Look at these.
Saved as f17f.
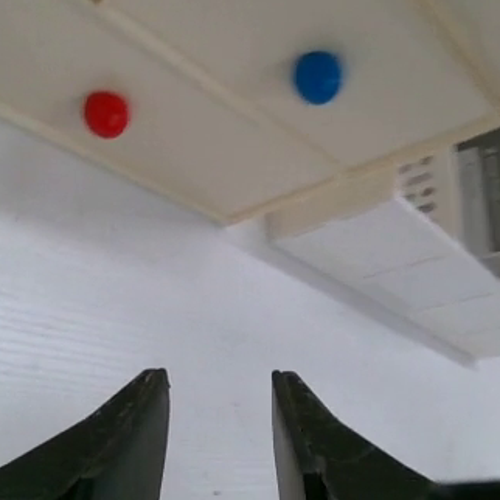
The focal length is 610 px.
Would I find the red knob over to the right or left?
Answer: Left
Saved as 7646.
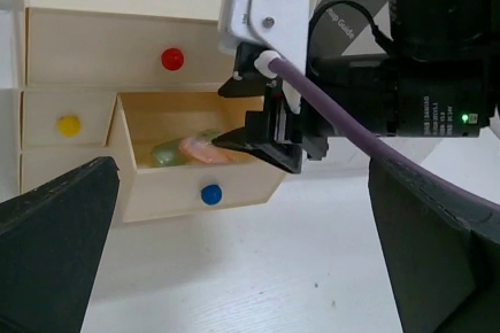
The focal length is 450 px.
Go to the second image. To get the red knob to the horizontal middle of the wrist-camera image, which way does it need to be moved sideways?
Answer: Right
